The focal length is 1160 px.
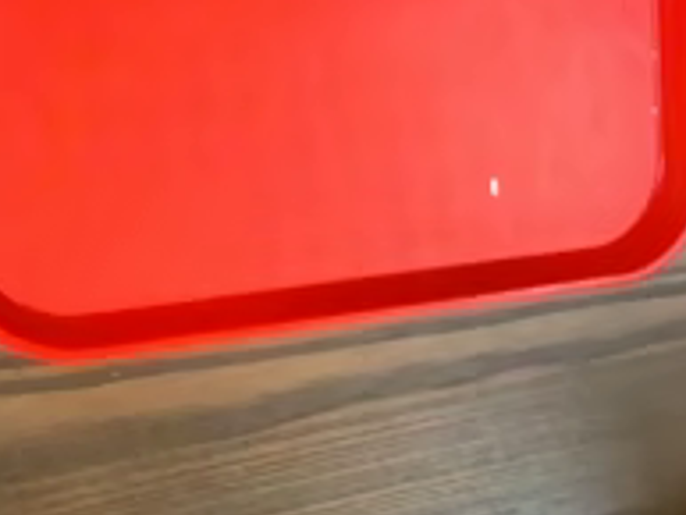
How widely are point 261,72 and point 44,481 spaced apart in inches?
6.05

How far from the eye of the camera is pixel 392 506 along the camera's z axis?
41.9 cm

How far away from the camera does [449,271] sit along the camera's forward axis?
425 millimetres

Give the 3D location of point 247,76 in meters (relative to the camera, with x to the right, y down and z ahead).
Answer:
(-0.033, -0.060, 0.391)

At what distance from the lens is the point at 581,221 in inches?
17.61

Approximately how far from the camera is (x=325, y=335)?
1.332 feet

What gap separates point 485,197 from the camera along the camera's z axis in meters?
0.430

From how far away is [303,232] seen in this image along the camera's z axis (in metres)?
0.401

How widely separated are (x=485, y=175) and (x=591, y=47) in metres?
0.065

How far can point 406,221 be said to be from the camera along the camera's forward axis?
0.417 m

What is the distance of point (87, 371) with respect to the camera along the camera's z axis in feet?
1.217

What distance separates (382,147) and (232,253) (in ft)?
0.218

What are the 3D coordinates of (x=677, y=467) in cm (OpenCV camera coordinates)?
(13.5, 8.6, 47.3)

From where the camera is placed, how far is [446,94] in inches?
16.62

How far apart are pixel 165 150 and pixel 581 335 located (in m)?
0.178

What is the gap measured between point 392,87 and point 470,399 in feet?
0.385

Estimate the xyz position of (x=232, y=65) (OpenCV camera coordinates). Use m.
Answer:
(-0.037, -0.063, 0.389)
